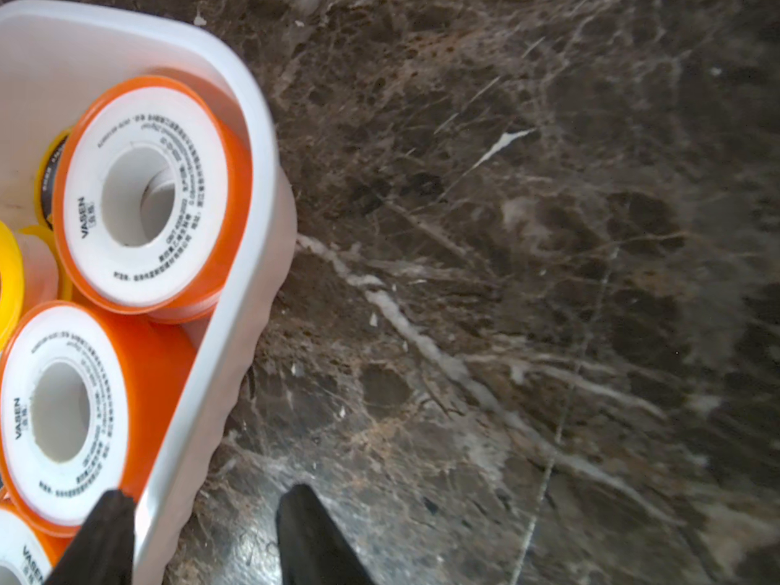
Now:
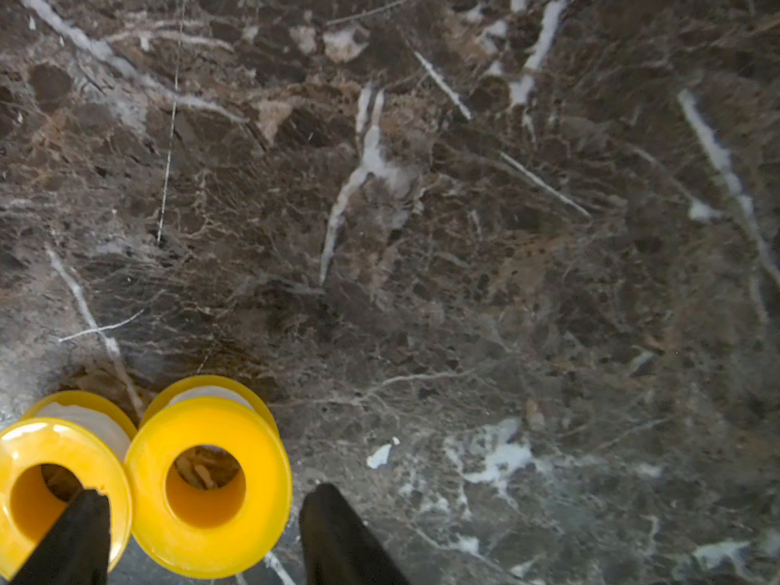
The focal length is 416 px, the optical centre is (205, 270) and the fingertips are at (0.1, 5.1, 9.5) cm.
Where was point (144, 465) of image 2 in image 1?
out of view
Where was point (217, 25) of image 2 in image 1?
[640, 379]
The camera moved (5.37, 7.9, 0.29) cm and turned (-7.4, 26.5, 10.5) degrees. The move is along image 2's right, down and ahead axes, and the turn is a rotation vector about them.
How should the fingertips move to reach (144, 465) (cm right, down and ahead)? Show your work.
In image 1: out of view, so can't triangulate
Estimated depth ~ 14.1 cm
Right of the camera ~ -2.1 cm
Down from the camera ~ 6.1 cm
Offset = (right, down, depth) - fingertips = (-2.1, 6.1, 14.1) - (0.1, 5.1, 9.5) = (-2.2, 1.0, 4.6) cm
Would closing now pinch that exact spot? no
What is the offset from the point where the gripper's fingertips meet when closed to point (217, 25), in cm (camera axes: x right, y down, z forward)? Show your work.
In image 1: (640, 379)
Lens distortion: small, but non-square pixels can throw off triangulation
Estimated depth ~ 15.6 cm
Right of the camera ~ 0.5 cm
Down from the camera ~ -8.6 cm
Offset = (right, down, depth) - fingertips = (0.5, -8.6, 15.6) - (0.1, 5.1, 9.5) = (0.4, -13.7, 6.1) cm
Would closing now pinch that exact spot? no
